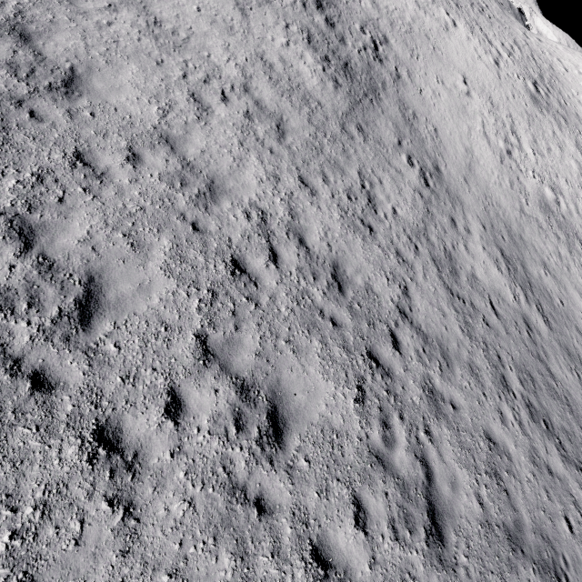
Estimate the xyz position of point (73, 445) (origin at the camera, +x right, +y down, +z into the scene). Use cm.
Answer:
(-323, 229, 432)

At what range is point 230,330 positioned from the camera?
20.2 feet

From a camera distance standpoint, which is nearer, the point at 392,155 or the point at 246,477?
the point at 246,477

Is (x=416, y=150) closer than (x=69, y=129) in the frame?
No

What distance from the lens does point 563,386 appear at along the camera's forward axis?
10.8 meters

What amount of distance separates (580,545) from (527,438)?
256 centimetres

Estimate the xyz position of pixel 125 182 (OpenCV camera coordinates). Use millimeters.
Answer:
(-3771, -2483, 6648)

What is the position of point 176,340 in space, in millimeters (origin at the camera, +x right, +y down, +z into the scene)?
(-2197, 954, 5602)

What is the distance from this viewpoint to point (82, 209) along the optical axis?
19.5 feet

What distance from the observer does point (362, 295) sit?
27.5 ft

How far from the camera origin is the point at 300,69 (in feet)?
39.0

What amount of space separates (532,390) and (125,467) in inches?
475

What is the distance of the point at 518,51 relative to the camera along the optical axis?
26938mm

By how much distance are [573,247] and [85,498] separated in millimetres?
24535

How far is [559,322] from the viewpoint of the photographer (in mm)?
13094

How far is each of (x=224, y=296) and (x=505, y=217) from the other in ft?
52.6

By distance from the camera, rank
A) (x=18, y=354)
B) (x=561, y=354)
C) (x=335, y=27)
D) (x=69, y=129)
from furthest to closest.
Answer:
1. (x=335, y=27)
2. (x=561, y=354)
3. (x=69, y=129)
4. (x=18, y=354)

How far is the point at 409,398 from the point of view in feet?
24.3

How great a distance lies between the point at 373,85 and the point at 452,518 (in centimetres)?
1690

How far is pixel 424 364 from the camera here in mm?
8219

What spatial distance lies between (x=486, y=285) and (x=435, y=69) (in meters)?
15.3

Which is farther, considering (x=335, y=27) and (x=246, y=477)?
(x=335, y=27)

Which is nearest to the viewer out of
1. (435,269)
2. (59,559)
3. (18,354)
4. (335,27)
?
(59,559)
